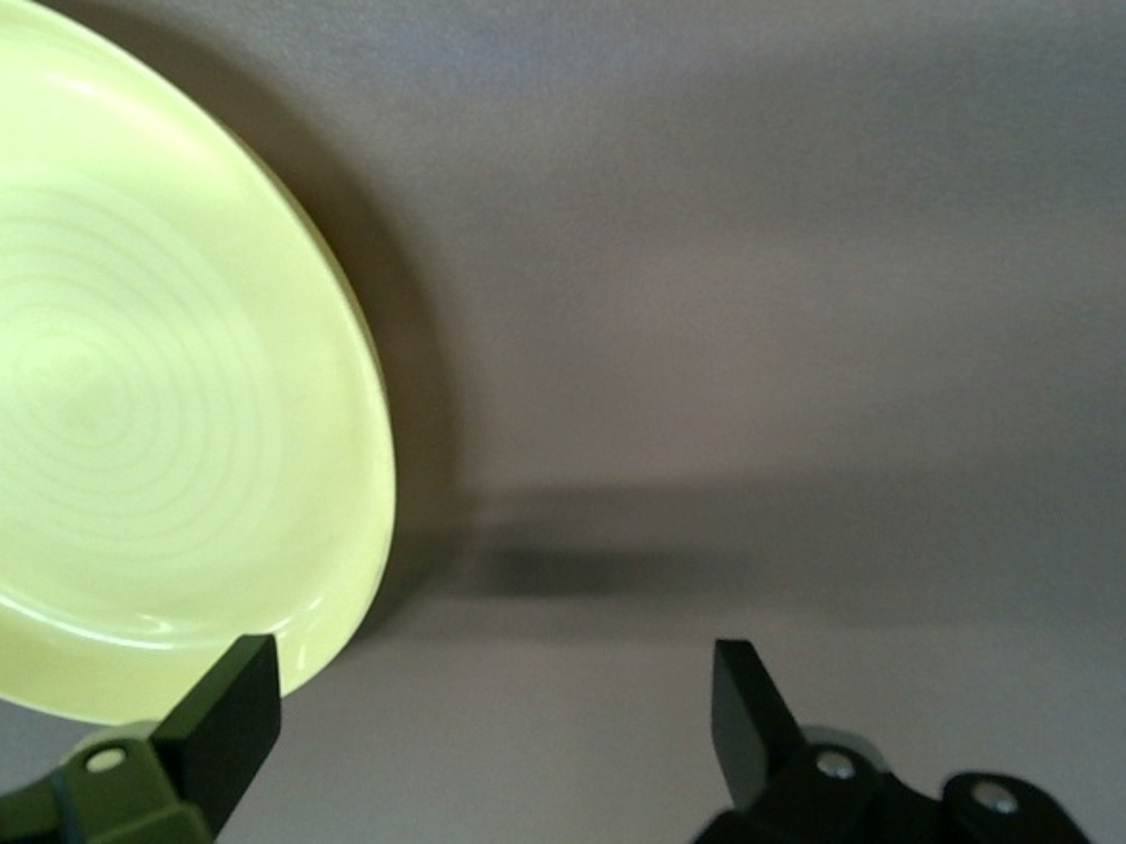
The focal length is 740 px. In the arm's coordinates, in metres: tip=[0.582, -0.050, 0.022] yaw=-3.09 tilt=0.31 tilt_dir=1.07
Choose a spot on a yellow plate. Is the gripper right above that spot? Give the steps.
Yellow plate: pixel (168, 466)
Where the gripper would land: (525, 584)
Error right in the picture ≈ -0.092 m
Error up in the picture ≈ 0.030 m
Picture right, in the arm's axes = (cos(yaw), sin(yaw)) = (cos(-3.09), sin(-3.09)) = (-0.999, -0.052)
Picture up, in the arm's axes = (-sin(yaw), cos(yaw)) = (0.052, -0.999)
Move = error right × picture right + error up × picture up = -0.092 × (-0.999, -0.052) + 0.030 × (0.052, -0.999) = (0.093, -0.025) m
New position = tip + move = (0.582, -0.050) + (0.093, -0.025) = (0.675, -0.075) m
Length of the move = √(0.093² + (-0.025)²) = 0.096 m
Lined up (within 0.02 m)? 0.096 ≥ 0.02, so no
